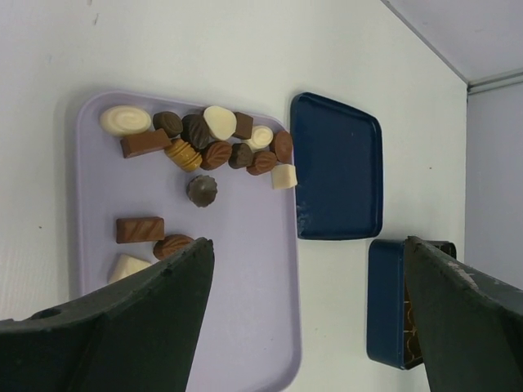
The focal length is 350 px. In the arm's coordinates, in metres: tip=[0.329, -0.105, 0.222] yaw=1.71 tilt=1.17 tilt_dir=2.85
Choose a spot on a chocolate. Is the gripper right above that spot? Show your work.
Chocolate: pixel (218, 151)
Spot straight below the gripper: (141, 239)
Error right in the picture ≈ 0.065 m
Error up in the picture ≈ 0.083 m
Picture right, in the arm's axes = (cos(yaw), sin(yaw)) = (cos(1.71), sin(1.71)) = (-0.139, 0.990)
Picture up, in the arm's axes = (-sin(yaw), cos(yaw)) = (-0.990, -0.139)
Move = error right · picture right + error up · picture up = 0.065 · (-0.139, 0.990) + 0.083 · (-0.990, -0.139) = (-0.091, 0.053) m
New position = tip + move = (0.329, -0.105) + (-0.091, 0.053) = (0.238, -0.052) m
Length of the move = √((-0.091)² + 0.053²) = 0.105 m
Lined up (within 0.02 m)? 0.105 ≥ 0.02, so no
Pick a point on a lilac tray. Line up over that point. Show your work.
Lilac tray: pixel (247, 358)
Spot straight below the gripper: (141, 239)
Error right in the picture ≈ 0.118 m
Error up in the picture ≈ -0.127 m
Picture right, in the arm's axes = (cos(yaw), sin(yaw)) = (cos(1.71), sin(1.71)) = (-0.139, 0.990)
Picture up, in the arm's axes = (-sin(yaw), cos(yaw)) = (-0.990, -0.139)
Move = error right · picture right + error up · picture up = 0.118 · (-0.139, 0.990) + (-0.127) · (-0.990, -0.139) = (0.109, 0.134) m
New position = tip + move = (0.329, -0.105) + (0.109, 0.134) = (0.438, 0.029) m
Length of the move = √(0.109² + 0.134²) = 0.173 m
Lined up already (within 0.02 m)? 0.173 ≥ 0.02, so no
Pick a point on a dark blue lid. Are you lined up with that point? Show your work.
Dark blue lid: pixel (336, 132)
Spot straight below the gripper: (141, 239)
Error right in the picture ≈ 0.254 m
Error up in the picture ≈ 0.142 m
Picture right, in the arm's axes = (cos(yaw), sin(yaw)) = (cos(1.71), sin(1.71)) = (-0.139, 0.990)
Picture up, in the arm's axes = (-sin(yaw), cos(yaw)) = (-0.990, -0.139)
Move = error right · picture right + error up · picture up = 0.254 · (-0.139, 0.990) + 0.142 · (-0.990, -0.139) = (-0.176, 0.232) m
New position = tip + move = (0.329, -0.105) + (-0.176, 0.232) = (0.153, 0.127) m
Length of the move = √((-0.176)² + 0.232²) = 0.291 m
Lined up (within 0.02 m)? 0.291 ≥ 0.02, so no
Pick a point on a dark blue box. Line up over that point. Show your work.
Dark blue box: pixel (394, 350)
Spot straight below the gripper: (141, 239)
Error right in the picture ≈ 0.338 m
Error up in the picture ≈ -0.160 m
Picture right, in the arm's axes = (cos(yaw), sin(yaw)) = (cos(1.71), sin(1.71)) = (-0.139, 0.990)
Picture up, in the arm's axes = (-sin(yaw), cos(yaw)) = (-0.990, -0.139)
Move = error right · picture right + error up · picture up = 0.338 · (-0.139, 0.990) + (-0.160) · (-0.990, -0.139) = (0.111, 0.357) m
New position = tip + move = (0.329, -0.105) + (0.111, 0.357) = (0.440, 0.252) m
Length of the move = √(0.111² + 0.357²) = 0.374 m
Lined up already (within 0.02 m)? 0.374 ≥ 0.02, so no
